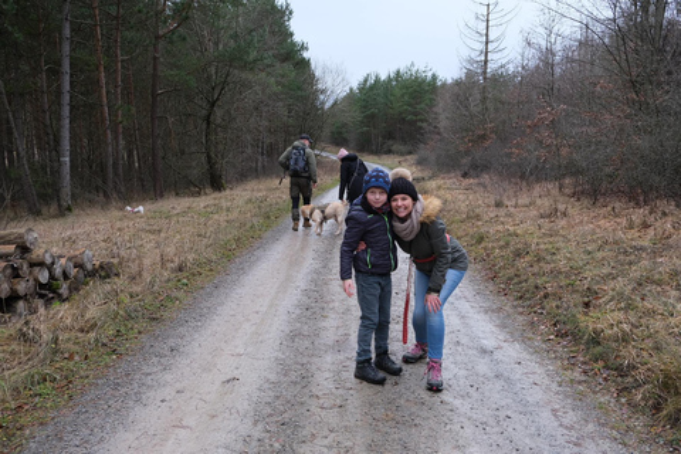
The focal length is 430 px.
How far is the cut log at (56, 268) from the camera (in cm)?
570.3
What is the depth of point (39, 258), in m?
5.445
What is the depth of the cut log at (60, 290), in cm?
564.8
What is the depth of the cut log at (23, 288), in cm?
511.9
